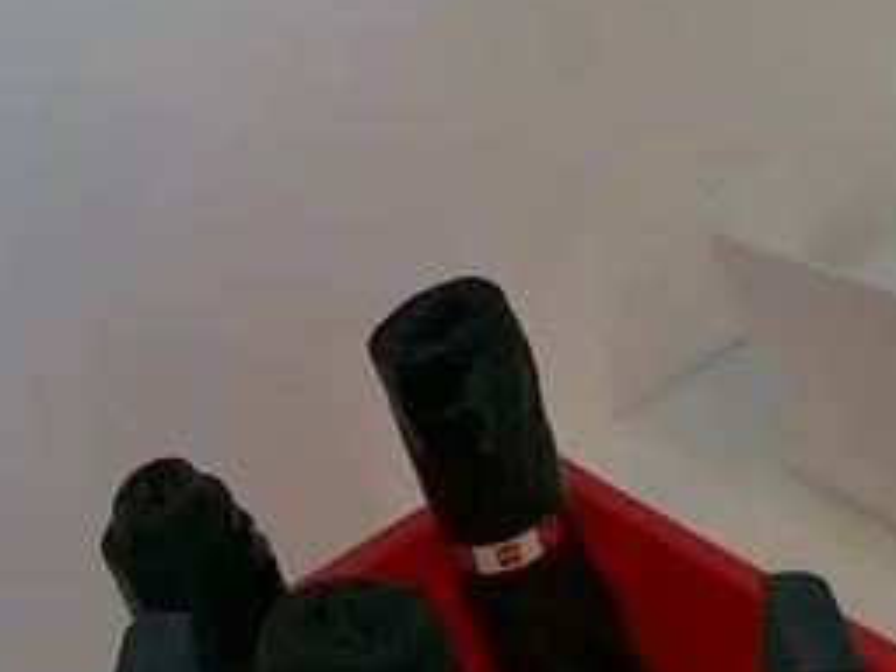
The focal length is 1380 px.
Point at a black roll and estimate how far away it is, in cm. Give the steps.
Pixel: (453, 355)
Endpoints: (445, 542), (566, 496)
Span in the image = sqrt((566 - 445)^2 + (542 - 496)^2) = 129 px
True span ≈ 3.9 cm
Distance from the camera = focal length * true span / span in the image = 1380 * 3.9 / 129 = 41.7 cm
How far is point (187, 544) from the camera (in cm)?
35.3
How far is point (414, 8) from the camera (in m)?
0.56
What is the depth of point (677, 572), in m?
0.43
